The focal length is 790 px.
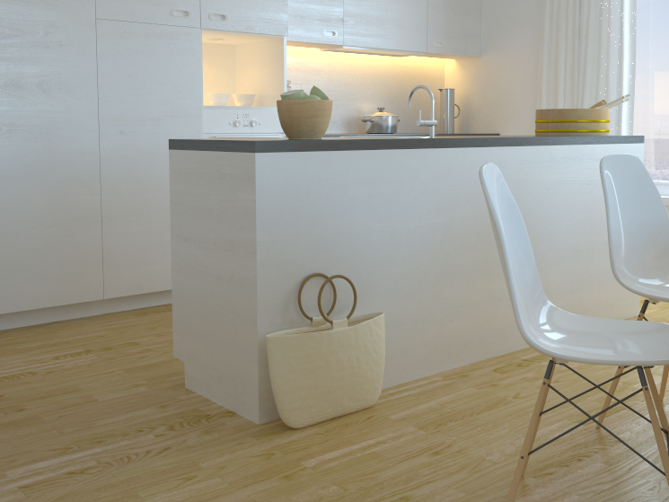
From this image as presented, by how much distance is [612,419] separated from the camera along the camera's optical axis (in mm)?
2725

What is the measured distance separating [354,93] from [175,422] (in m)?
3.66

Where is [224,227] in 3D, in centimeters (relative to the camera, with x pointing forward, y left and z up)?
(277, 38, 8)

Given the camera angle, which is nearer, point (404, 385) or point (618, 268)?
point (618, 268)

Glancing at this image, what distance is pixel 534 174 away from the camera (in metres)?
3.52

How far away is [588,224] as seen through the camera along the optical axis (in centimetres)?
382

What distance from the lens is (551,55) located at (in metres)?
5.56

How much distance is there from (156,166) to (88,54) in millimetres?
684

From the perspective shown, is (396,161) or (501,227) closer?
(501,227)

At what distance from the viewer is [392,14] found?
18.1ft

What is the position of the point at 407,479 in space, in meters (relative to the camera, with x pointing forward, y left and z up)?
(2.29, -0.21, -0.64)

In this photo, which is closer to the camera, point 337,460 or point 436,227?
point 337,460

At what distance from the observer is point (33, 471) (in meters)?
2.37

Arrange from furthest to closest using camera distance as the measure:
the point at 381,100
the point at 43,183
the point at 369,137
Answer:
the point at 381,100, the point at 43,183, the point at 369,137

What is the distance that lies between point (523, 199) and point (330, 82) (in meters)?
2.61

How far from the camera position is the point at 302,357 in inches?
104

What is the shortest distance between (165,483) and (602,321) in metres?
1.28

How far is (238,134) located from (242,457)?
2561 millimetres

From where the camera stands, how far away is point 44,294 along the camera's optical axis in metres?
4.03

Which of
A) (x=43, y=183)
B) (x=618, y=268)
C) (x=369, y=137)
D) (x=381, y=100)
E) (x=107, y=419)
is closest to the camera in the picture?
(x=618, y=268)

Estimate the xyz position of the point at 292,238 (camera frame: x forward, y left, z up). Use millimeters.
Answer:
(2715, 143, 44)

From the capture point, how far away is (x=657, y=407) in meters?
2.07

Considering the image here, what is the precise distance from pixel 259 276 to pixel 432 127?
100 centimetres
